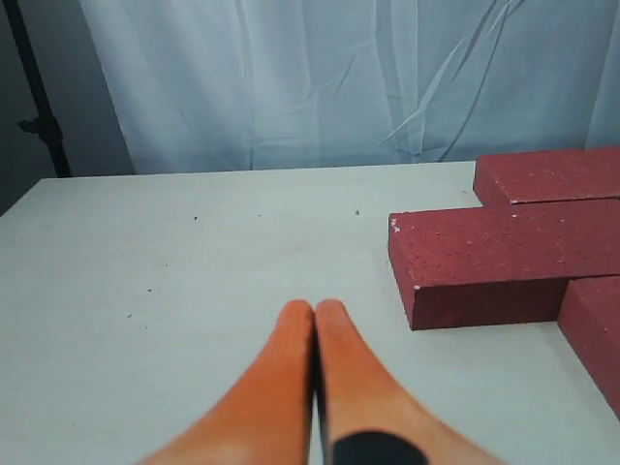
Tell me the distance from the viewpoint to the dark stand at pixel (39, 108). Measure in m. Tell me briefly.
=> 0.709 m or so.
What's the z-distance of the spot at (291, 241) from the camera, in m? Tell me briefly.
=> Maybe 0.551 m.
Measure the spot at (525, 310) to the dark stand at pixel (39, 108), straight line. Measure in m. Tell me briefly.
=> Close to 0.695 m.
Where along the depth axis is the spot at (503, 258), counting from the camera, in m? Tell me briefly.
=> 0.425 m, roughly.
Quick one: depth of the spot at (377, 35), in m? Tell me briefly.
=> The depth is 0.656 m.
Of the two, the spot at (246, 269) and the spot at (525, 310), which one is farther back? Tell me briefly.
=> The spot at (246, 269) is further away.
depth from camera for the spot at (25, 432)
Measure in m. Tell me briefly.
=> The depth is 0.355 m.
